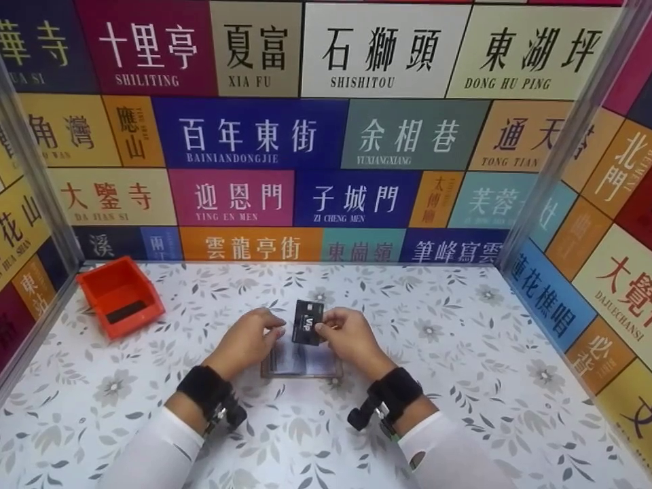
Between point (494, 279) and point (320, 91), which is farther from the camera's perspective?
point (494, 279)

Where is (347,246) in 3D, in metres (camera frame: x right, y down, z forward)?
(0.058, 0.007, 1.024)

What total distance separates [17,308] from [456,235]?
43.94 inches

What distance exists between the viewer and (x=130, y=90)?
2.308 ft

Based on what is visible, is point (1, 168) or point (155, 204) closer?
point (1, 168)

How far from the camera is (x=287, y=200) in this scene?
0.914 m

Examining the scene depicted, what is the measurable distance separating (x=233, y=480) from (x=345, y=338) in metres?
0.287

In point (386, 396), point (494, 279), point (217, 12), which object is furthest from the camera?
point (494, 279)

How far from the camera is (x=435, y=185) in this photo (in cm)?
94.1

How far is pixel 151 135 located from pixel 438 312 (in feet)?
2.577

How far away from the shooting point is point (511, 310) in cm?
92.5

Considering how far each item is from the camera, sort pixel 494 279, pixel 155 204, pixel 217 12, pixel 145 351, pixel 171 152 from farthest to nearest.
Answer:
pixel 494 279 > pixel 155 204 > pixel 171 152 > pixel 145 351 > pixel 217 12

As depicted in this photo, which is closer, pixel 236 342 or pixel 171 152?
pixel 236 342

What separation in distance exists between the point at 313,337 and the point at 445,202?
20.44 inches

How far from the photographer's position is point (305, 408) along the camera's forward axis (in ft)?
2.147

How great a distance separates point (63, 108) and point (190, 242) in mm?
420

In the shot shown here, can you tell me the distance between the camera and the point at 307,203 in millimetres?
931

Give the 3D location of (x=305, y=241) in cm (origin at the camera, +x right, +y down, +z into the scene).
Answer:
(-6.0, -0.9, 99.9)

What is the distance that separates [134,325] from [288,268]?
40.3 cm

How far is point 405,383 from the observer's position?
0.581 metres

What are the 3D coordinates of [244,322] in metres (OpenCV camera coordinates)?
(-0.142, 0.137, 0.611)

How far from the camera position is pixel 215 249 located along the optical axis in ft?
3.198

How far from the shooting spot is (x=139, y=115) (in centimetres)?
74.0
